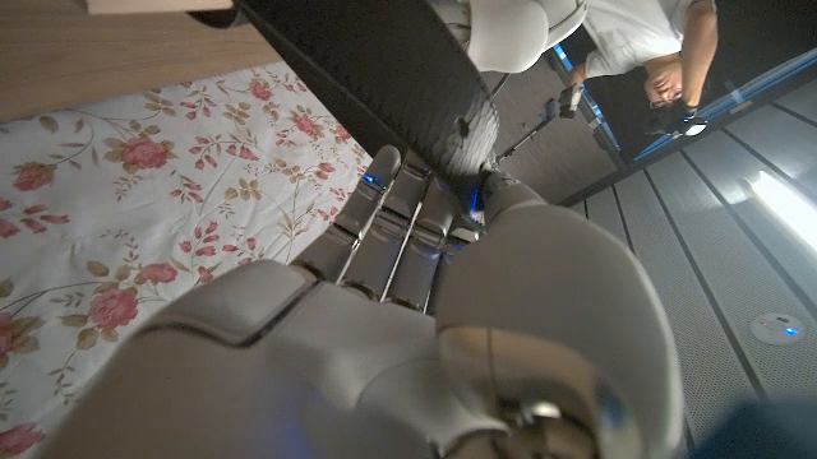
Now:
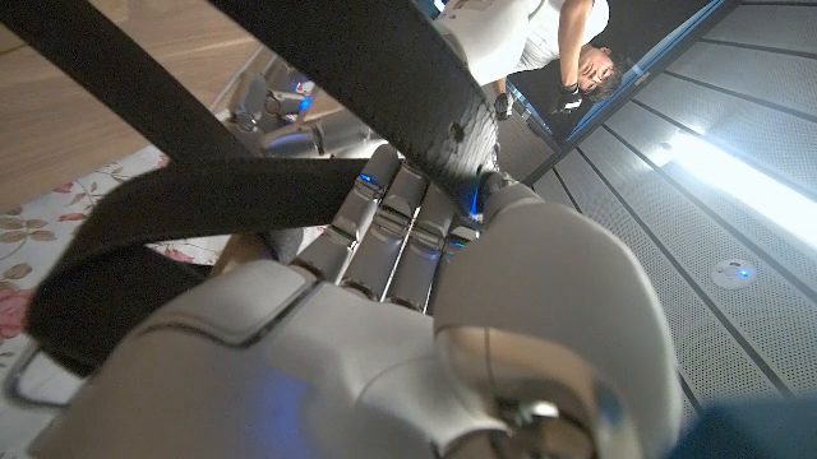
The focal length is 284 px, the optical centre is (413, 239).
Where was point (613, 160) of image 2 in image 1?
[680, 188]
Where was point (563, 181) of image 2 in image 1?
[620, 202]
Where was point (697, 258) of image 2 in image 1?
[743, 306]
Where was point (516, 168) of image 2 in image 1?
[571, 179]
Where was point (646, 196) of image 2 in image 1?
[705, 233]
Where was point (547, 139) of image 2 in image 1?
[612, 154]
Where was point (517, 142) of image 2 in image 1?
[579, 151]
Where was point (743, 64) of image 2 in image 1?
out of view
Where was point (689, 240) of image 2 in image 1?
[740, 286]
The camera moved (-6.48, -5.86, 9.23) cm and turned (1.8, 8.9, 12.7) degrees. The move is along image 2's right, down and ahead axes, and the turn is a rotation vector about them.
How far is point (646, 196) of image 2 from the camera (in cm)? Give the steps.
Match in image 1: (705, 233)
Lens distortion: small
With the camera's turn undone = (705, 233) rotated by (-1.8, -8.9, -12.7) degrees = (620, 191)
Disparity in x = 620 - 646 = -26 px
Pixels from centre = 620 - 413 = 207 px
Depth = (focal length * move right - pixels from centre * move ahead) / disparity = (284 * (-6.48) - 207 * 9.23) / (-26) = (-1840.32 - 1910.61) / (-26) = -3750.93 / (-26) = 144.3 cm
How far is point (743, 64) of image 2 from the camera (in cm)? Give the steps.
Match in image 1: out of view, so can't triangulate
Depth: about 144.6 cm
